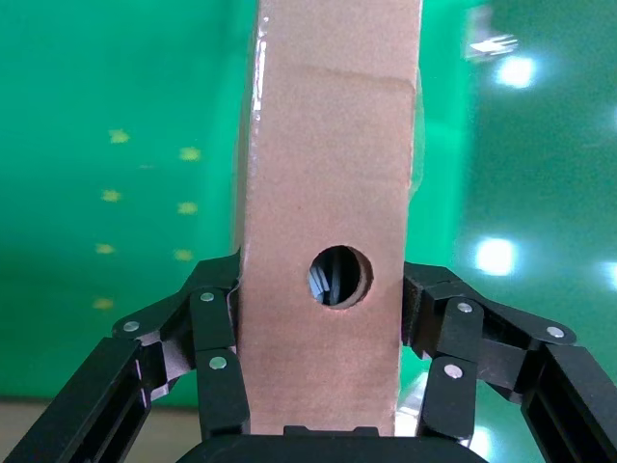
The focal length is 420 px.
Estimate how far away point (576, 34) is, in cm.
60.1
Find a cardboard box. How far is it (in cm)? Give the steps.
Pixel: (326, 137)
Edge pixels: (238, 210), (405, 220)
Span in the image = √((405 - 238)² + (220 - 210)²) = 167 px
Physical span ≈ 5.1 cm
Distance = focal length · physical span / span in the image = 420 · 5.1 / 167 = 12.8 cm
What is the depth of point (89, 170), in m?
0.41
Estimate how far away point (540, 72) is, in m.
0.58
